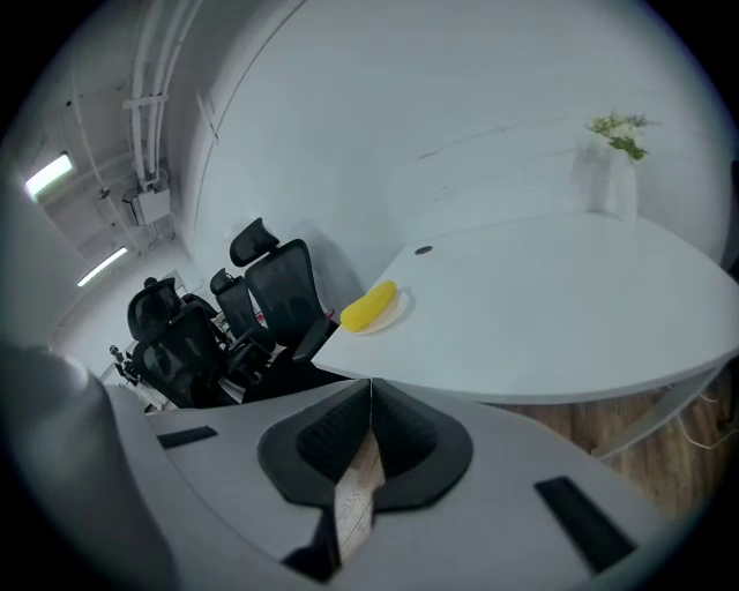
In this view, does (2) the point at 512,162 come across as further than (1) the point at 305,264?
No

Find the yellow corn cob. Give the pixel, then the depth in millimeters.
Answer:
[370,308], 356 millimeters

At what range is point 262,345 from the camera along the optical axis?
4.314 feet

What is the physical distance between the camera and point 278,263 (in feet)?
3.15

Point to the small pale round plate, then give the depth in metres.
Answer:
[401, 308], 0.362 metres

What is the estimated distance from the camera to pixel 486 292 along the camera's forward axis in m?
0.29

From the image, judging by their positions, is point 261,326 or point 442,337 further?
point 261,326

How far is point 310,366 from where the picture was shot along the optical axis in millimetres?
877

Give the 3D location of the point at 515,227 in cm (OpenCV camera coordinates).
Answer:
(46.5, -21.5, 45.2)

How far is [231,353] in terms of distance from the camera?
0.95 meters

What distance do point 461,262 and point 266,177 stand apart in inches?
48.60

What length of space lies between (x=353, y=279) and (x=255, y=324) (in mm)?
992

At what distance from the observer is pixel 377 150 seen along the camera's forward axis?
0.58 metres

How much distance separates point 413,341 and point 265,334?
1.52m

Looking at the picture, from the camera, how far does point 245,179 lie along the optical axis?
3.286 ft

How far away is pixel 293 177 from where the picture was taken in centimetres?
82.5

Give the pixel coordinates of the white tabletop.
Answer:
(554, 301)

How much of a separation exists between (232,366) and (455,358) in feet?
3.84

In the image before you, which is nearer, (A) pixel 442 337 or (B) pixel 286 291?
(A) pixel 442 337

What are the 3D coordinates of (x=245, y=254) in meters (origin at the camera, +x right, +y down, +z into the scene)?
(-0.749, -0.238, 0.900)
